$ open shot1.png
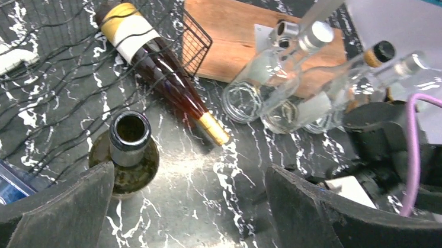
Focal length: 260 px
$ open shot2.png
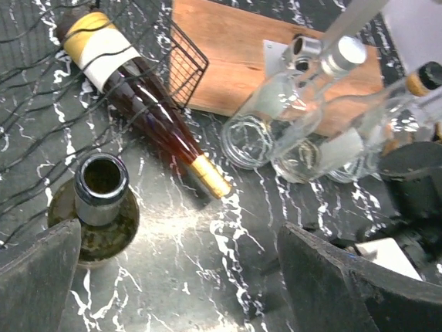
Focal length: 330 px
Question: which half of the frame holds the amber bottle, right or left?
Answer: left

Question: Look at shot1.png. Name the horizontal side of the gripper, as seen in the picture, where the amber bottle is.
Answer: left

